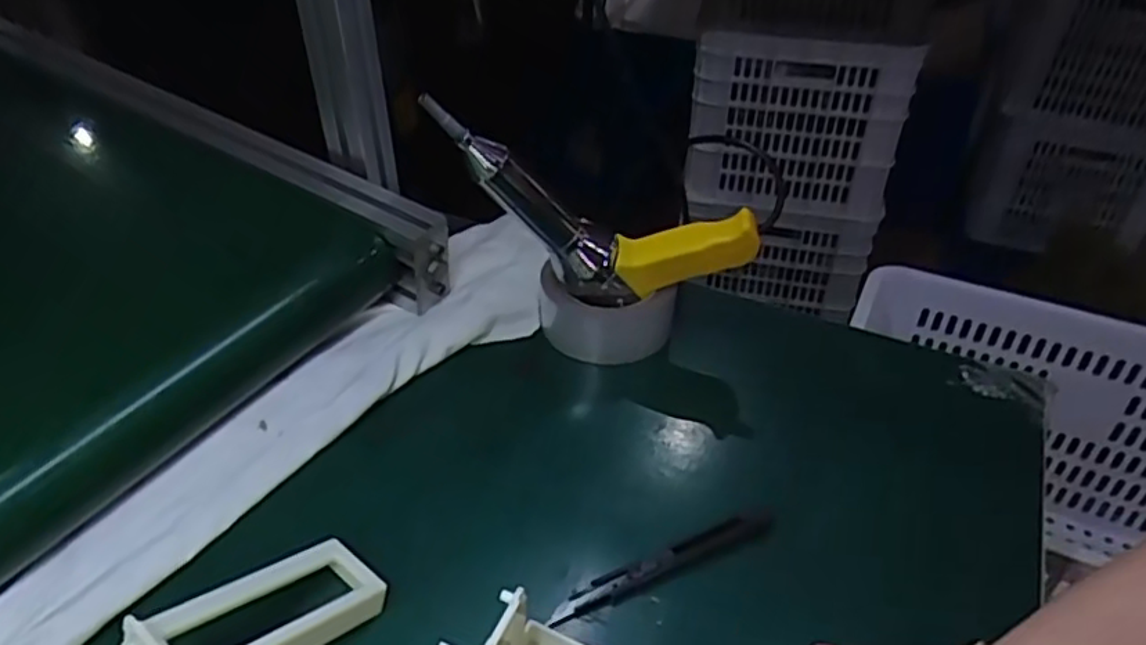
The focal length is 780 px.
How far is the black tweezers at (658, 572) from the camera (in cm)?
47.5
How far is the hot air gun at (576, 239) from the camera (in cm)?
57.0
